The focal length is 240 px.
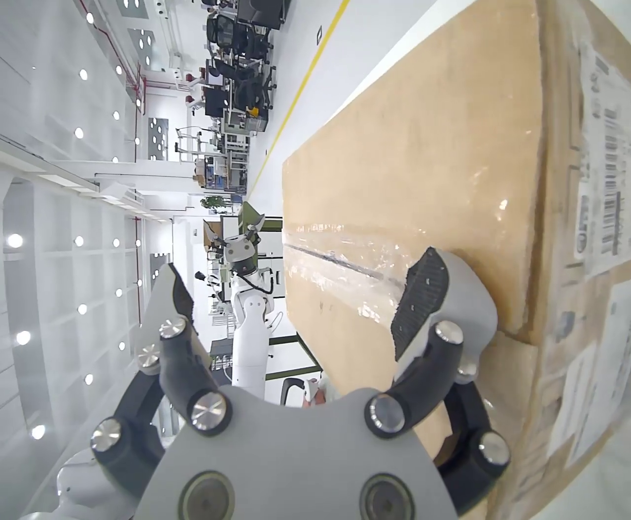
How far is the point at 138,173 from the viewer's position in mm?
4779

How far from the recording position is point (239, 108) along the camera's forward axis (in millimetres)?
3522

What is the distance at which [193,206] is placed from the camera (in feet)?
19.07

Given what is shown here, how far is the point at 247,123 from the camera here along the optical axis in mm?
3762

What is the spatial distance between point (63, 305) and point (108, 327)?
1.27m

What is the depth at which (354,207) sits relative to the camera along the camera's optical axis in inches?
6.59

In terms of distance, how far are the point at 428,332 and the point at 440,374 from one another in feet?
0.04

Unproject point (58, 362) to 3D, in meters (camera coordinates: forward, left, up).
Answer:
(3.632, 4.240, -1.945)

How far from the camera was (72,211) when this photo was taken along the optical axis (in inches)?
166.92

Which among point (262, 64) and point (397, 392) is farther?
point (262, 64)

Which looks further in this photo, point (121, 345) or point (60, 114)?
point (121, 345)

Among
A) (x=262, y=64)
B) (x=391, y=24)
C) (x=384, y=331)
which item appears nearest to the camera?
(x=384, y=331)

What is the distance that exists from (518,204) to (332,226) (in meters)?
0.14

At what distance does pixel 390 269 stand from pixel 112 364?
23.001 feet

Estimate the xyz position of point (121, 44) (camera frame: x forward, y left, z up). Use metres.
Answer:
(4.514, 3.948, 4.326)

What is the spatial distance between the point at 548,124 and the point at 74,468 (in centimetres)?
67.9

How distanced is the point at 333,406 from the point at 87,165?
19.964 feet

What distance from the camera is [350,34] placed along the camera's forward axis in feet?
5.02

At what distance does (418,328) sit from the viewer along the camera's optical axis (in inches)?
3.06

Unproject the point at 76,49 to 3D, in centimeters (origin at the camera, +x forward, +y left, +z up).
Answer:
(363.7, 407.7, 350.6)

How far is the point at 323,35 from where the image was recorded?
1.89 m

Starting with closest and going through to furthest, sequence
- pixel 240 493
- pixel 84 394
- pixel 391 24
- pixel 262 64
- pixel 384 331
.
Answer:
pixel 240 493
pixel 384 331
pixel 391 24
pixel 262 64
pixel 84 394

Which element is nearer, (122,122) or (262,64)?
(262,64)
